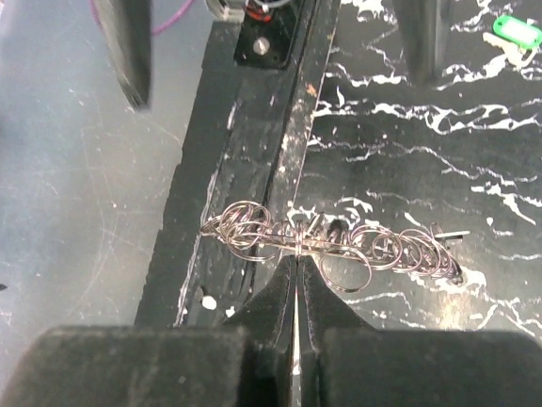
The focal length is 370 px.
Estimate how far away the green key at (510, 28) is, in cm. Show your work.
Actual size ≈ 5.0 cm
Endpoints: (495, 20), (540, 43)
Apparent size = √((540 - 495)² + (43 - 20)²) = 51 px
Depth = focal length × actual size / apparent size = 370 × 5.0 / 51 = 36.3 cm
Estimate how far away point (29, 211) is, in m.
0.49
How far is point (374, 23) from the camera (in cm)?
41.0
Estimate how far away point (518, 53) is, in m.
0.37
